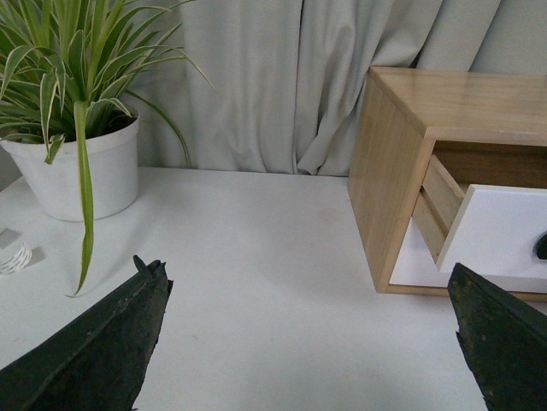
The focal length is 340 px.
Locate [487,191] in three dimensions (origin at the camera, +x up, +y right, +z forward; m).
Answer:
(0.013, 0.145, 0.229)

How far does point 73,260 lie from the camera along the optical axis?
420 mm

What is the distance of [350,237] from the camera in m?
0.498

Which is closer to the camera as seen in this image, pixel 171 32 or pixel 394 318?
pixel 394 318

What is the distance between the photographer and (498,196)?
0.755 ft

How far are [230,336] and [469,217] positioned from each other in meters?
0.247

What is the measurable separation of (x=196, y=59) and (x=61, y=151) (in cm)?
23.7

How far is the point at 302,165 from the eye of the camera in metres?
0.633

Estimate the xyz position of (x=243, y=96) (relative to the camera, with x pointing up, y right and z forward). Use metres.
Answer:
(0.188, -0.050, 0.562)

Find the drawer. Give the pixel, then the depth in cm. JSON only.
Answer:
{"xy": [504, 231], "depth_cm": 24.7}

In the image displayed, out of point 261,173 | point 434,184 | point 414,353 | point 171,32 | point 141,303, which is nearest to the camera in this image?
point 141,303

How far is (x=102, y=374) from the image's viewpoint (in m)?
0.068

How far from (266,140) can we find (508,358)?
0.561m

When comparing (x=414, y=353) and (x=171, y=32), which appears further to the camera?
(x=171, y=32)

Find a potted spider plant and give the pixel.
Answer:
(73, 163)

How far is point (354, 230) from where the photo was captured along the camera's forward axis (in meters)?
0.513

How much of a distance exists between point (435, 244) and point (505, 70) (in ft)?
1.288

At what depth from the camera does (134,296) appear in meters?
0.079

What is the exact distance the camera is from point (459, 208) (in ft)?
0.839
